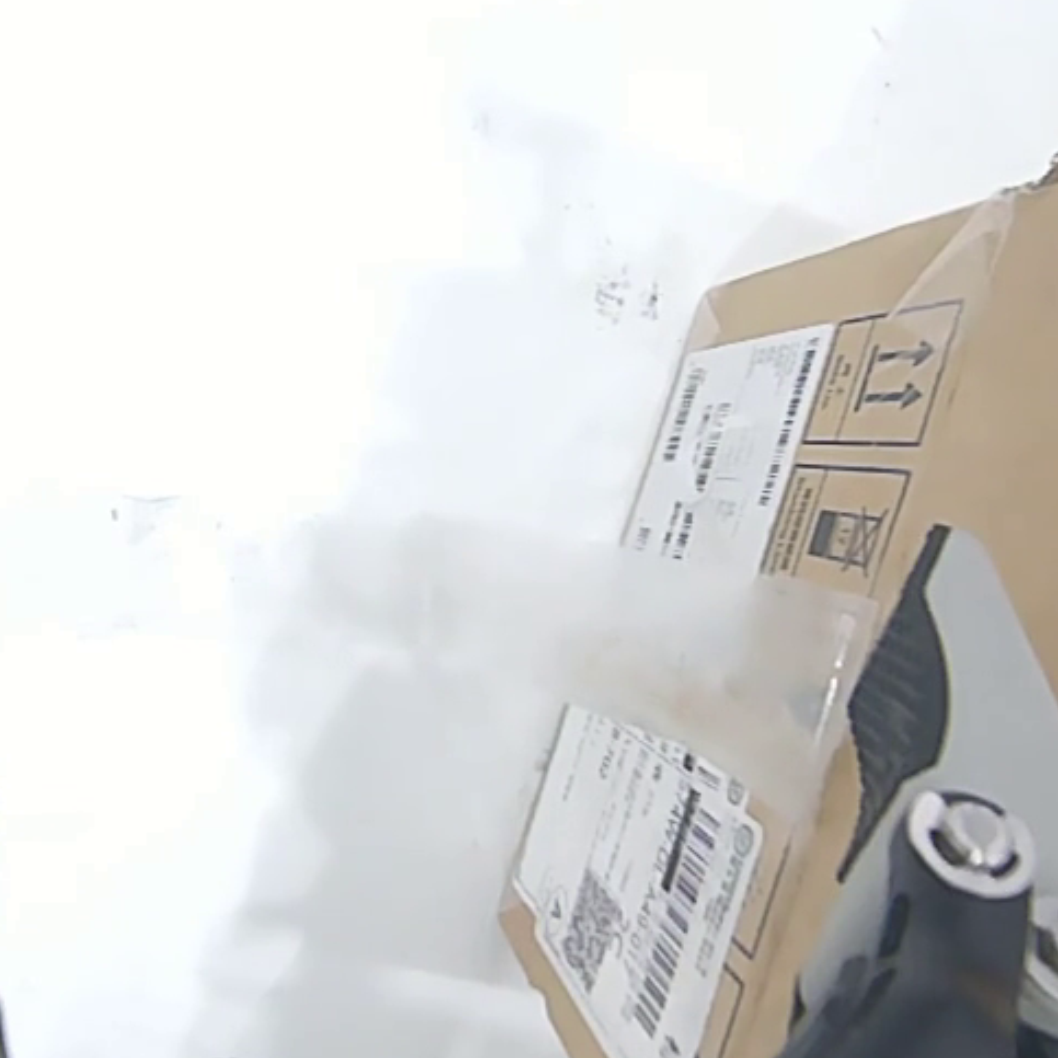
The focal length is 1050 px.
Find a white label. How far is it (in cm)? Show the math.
Location: (636, 859)
Opposite edges: (589, 1019), (671, 746)
Size in pixels = √((671 - 589)² + (1019 - 746)²) = 285 px
Real size ≈ 7.8 cm
Depth = focal length · real size / size in pixels = 1050 · 7.8 / 285 = 28.7 cm
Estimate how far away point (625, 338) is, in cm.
36.4
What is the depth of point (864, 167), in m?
0.371
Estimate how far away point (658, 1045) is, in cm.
24.4
